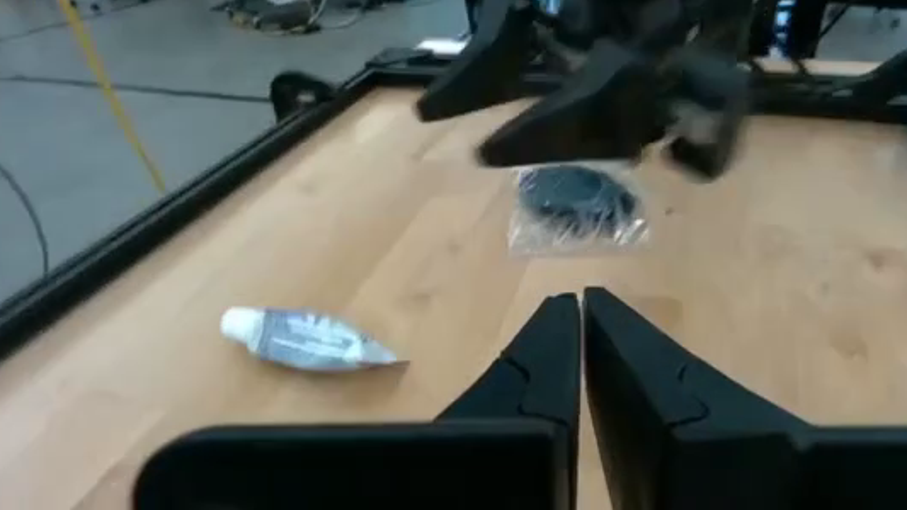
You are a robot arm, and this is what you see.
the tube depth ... 27 centimeters
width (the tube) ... 3 centimeters
